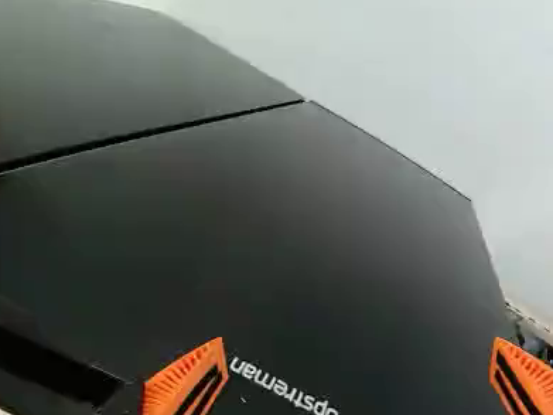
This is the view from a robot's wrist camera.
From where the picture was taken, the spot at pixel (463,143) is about 76 centimetres away.
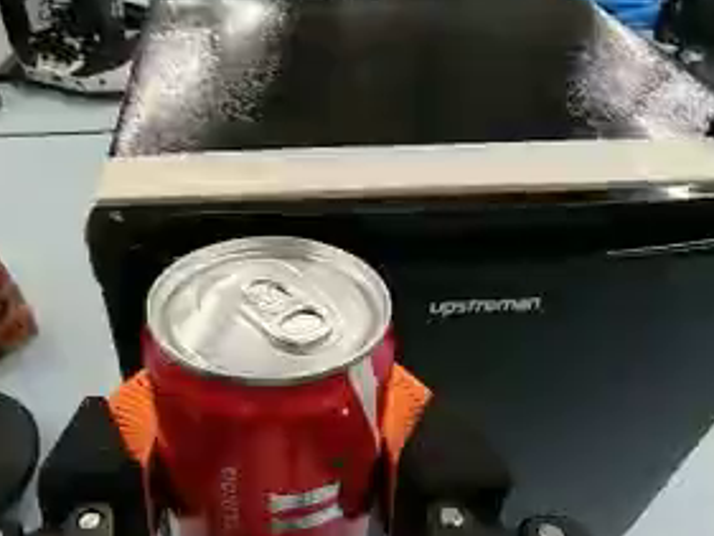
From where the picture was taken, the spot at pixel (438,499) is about 14 centimetres away.
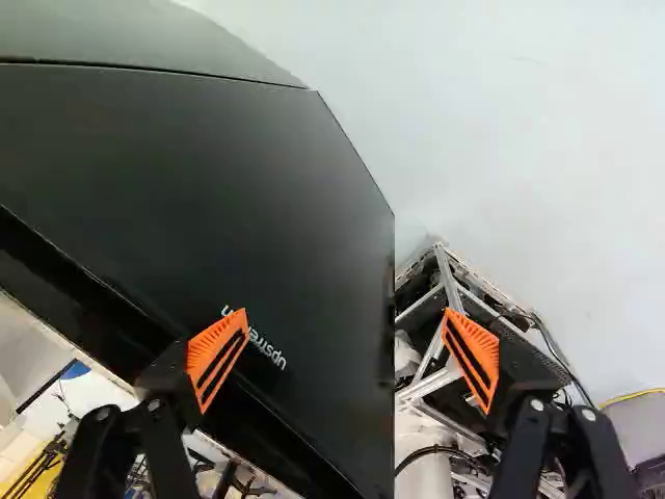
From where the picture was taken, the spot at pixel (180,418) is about 11 centimetres away.
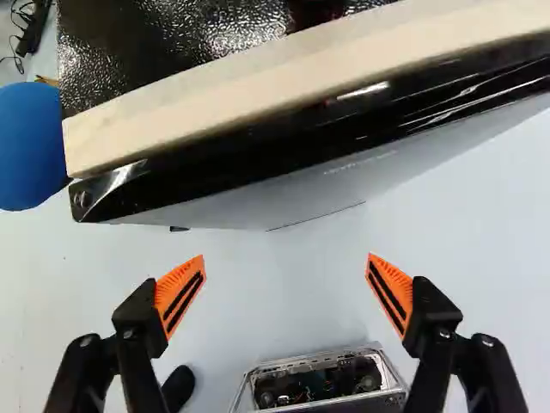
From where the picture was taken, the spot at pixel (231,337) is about 91 centimetres away.
